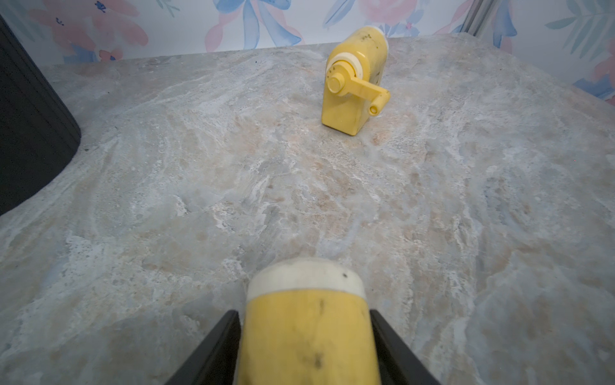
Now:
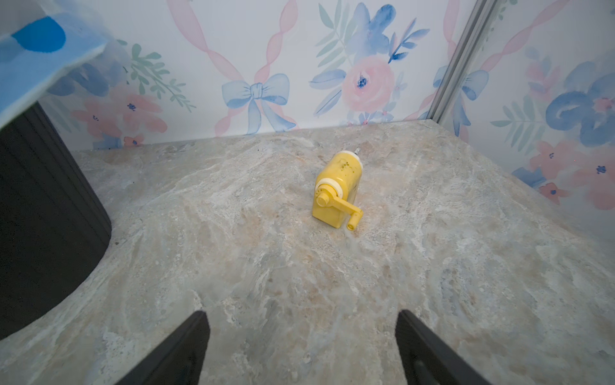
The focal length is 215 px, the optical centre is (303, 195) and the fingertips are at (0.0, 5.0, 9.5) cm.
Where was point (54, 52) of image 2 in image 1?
out of view
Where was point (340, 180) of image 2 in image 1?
[360, 55]
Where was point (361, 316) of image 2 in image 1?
[383, 224]
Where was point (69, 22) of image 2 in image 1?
out of view
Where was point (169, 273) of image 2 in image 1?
[148, 178]
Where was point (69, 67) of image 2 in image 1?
out of view
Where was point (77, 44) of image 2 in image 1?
out of view
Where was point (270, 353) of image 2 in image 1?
[269, 259]
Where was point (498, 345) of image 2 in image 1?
[562, 256]
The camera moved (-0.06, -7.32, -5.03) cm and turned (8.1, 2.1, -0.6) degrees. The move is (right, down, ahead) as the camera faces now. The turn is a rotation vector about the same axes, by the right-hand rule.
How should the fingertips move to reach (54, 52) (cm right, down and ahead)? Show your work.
Same point in image 1: out of view, so can't triangulate
Depth ≈ 14.9 cm
Right of the camera ≈ -17.2 cm
Down from the camera ≈ -9.4 cm
From the fingertips = (right, down, depth) - fingertips = (-17.2, -9.4, 14.9) - (0.0, 5.0, 9.5) = (-17.2, -14.4, 5.4) cm
If I closed now, would that point be between the fingertips? no
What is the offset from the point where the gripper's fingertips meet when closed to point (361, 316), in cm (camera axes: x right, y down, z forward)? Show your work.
Same point in image 1: (383, 224)
Lens distortion: small, but non-square pixels can throw off triangulation
Depth ≈ 23.4 cm
Right of the camera ≈ 6.3 cm
Down from the camera ≈ 12.3 cm
From the fingertips = (right, down, depth) - fingertips = (6.3, 12.3, 23.4) - (0.0, 5.0, 9.5) = (6.3, 7.3, 13.9) cm
If I closed now, would that point be between the fingertips? no
